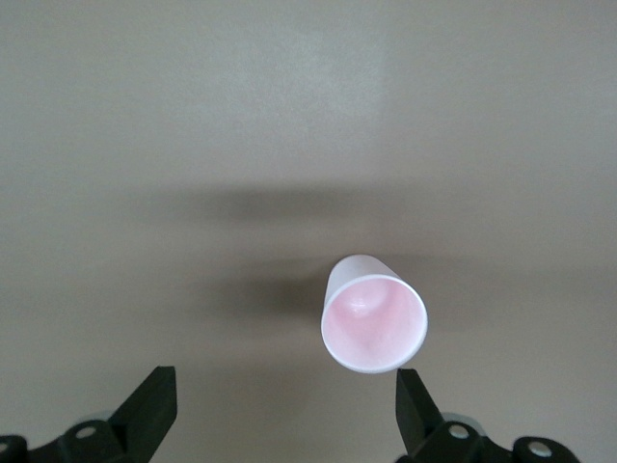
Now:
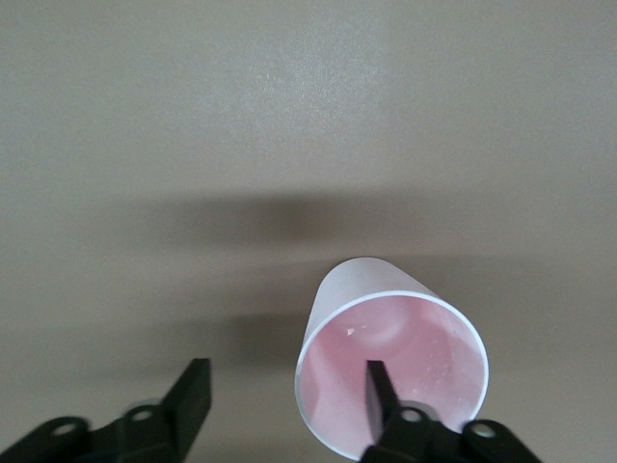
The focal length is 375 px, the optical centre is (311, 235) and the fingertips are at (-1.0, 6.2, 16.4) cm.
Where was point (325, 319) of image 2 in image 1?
[337, 290]
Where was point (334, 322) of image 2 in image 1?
[344, 293]
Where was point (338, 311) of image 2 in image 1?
[346, 285]
